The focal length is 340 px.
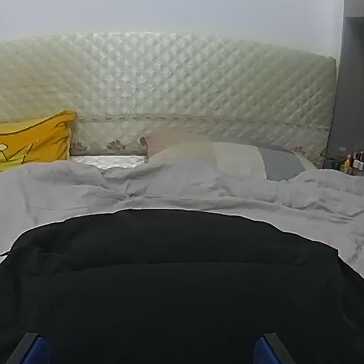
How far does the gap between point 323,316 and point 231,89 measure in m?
1.15

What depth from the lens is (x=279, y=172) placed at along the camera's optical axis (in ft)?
3.72

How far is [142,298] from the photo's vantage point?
32.7cm

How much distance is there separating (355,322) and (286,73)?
1214 mm

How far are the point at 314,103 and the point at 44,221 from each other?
1238mm

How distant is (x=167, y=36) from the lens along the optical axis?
1.28 m

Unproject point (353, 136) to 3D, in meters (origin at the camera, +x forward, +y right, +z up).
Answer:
(1.523, 0.853, 0.259)

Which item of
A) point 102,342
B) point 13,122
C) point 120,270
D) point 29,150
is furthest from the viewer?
point 13,122

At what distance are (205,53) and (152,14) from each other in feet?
0.91

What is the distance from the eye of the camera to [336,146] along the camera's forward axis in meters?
1.52

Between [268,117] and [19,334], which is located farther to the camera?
[268,117]

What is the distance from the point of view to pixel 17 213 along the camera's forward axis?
73.1 centimetres

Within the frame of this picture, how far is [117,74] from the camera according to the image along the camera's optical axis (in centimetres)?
129.7

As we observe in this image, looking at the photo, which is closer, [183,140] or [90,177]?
[90,177]

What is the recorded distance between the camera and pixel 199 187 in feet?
3.06

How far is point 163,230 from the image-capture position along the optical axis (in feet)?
1.50

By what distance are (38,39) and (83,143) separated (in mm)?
492

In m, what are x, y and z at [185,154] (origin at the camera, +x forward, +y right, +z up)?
(1.144, 0.013, 0.094)

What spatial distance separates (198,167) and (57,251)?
638 millimetres

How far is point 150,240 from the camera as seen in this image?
431mm

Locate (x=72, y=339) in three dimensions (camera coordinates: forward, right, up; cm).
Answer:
(28.5, -10.5, -14.9)

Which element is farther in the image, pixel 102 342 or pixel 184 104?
pixel 184 104

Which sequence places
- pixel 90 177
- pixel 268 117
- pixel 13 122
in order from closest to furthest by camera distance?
1. pixel 90 177
2. pixel 13 122
3. pixel 268 117
